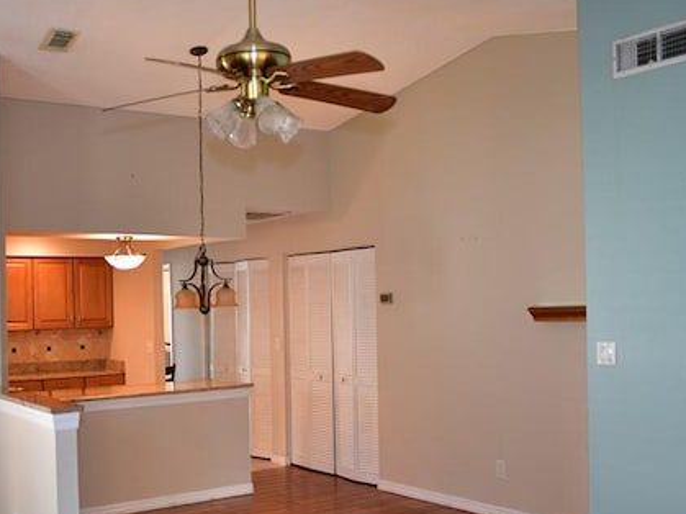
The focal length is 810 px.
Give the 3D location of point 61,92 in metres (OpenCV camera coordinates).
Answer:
(-2.07, -1.21, 5.89)

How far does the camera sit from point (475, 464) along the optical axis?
6.12 m

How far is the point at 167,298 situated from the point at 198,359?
59.9 inches

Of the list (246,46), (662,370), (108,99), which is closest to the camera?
(246,46)

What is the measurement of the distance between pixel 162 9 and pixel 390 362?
349 cm

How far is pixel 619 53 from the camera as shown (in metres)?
4.28

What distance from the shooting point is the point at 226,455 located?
667 cm

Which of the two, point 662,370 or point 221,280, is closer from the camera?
point 662,370

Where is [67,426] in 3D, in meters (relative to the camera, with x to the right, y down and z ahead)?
(-1.37, 0.85, 3.92)

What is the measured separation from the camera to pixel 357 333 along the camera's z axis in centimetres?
731

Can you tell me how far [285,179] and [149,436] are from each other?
8.43 feet

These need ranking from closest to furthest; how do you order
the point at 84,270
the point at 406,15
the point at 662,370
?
1. the point at 662,370
2. the point at 406,15
3. the point at 84,270

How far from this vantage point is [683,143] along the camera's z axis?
13.2 ft

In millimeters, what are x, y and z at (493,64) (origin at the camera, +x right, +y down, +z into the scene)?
(1073, -1377, 6038)

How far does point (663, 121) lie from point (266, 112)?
2274 millimetres

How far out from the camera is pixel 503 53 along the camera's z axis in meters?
5.97

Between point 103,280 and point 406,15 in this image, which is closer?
point 406,15

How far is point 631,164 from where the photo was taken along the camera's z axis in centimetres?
421

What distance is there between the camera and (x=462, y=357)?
6.24 m

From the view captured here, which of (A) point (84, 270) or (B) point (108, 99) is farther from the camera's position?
(A) point (84, 270)

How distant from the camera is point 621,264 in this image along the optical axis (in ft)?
13.9

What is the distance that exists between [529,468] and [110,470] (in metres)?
3.11

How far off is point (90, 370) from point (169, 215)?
306 centimetres
